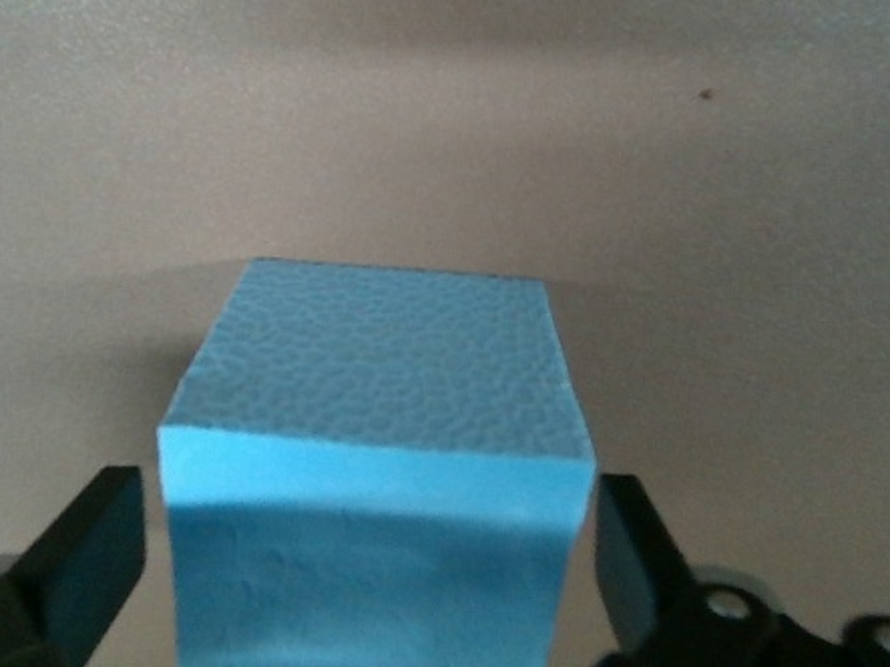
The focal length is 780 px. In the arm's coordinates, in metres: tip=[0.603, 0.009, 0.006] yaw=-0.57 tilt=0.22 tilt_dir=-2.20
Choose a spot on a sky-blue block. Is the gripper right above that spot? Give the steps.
Sky-blue block: pixel (376, 449)
Where the gripper would land: (372, 510)
Offset right in the picture ≈ 0.007 m
Offset up in the picture ≈ 0.052 m
Picture right, in the arm's axes = (cos(yaw), sin(yaw)) = (cos(-0.57), sin(-0.57)) = (0.842, -0.540)
Picture up, in the arm's axes = (-sin(yaw), cos(yaw)) = (0.540, 0.842)
Move = offset right * picture right + offset up * picture up = 0.007 * (0.842, -0.540) + 0.052 * (0.540, 0.842) = (0.034, 0.040) m
New position = tip + move = (0.603, 0.009) + (0.034, 0.040) = (0.637, 0.049) m
Length of the move = sqrt(0.034^2 + 0.040^2) = 0.052 m
Lined up (within 0.02 m)? 0.052 >= 0.02, so no
